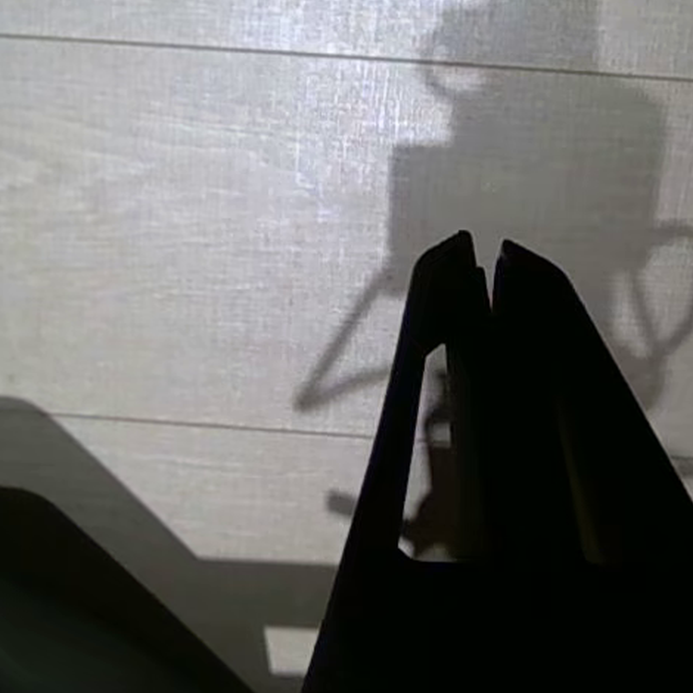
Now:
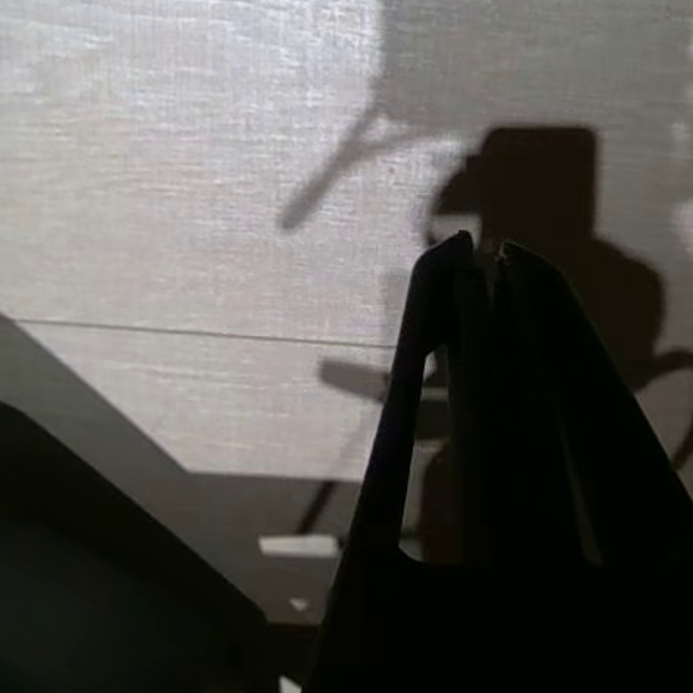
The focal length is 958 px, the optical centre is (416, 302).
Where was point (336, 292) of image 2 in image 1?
[341, 387]
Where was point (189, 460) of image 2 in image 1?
[201, 548]
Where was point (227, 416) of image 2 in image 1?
[238, 505]
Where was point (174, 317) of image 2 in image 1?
[194, 411]
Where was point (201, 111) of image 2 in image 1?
[227, 226]
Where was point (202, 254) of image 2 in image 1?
[222, 352]
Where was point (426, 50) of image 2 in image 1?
[420, 175]
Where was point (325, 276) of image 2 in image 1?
[330, 372]
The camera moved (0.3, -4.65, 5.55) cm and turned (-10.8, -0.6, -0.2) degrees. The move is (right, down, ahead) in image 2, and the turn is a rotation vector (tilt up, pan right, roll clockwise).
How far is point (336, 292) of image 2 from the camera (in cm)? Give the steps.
Match in image 1: (341, 387)
Lens distortion: small
With the camera's turn undone = (341, 387) rotated by (10.8, 0.6, 0.2) degrees = (351, 206)
Shift in y = 206 - 292 = -86 px
Pixels from centre = 206 - 302 = -96 px
Depth = (focal length * move down - pixels from centre * move ahead) / shift = (958 * (-4.65) - (-96) * 5.55) / (-86) = (-4454.7 - (-532.8)) / (-86) = -3921.9 / (-86) = 45.6 cm
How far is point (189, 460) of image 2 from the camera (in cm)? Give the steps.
Match in image 1: (201, 548)
Lens distortion: small
With the camera's turn undone = (201, 548) rotated by (10.8, 0.6, 0.2) degrees = (217, 361)
Shift in y = 361 - 460 = -99 px
Pixels from centre = 361 - 302 = 59 px
Depth = (focal length * move down - pixels from centre * move ahead) / shift = (958 * (-4.65) - 59 * 5.55) / (-99) = (-4454.7 - 327.45) / (-99) = -4782.15 / (-99) = 48.3 cm
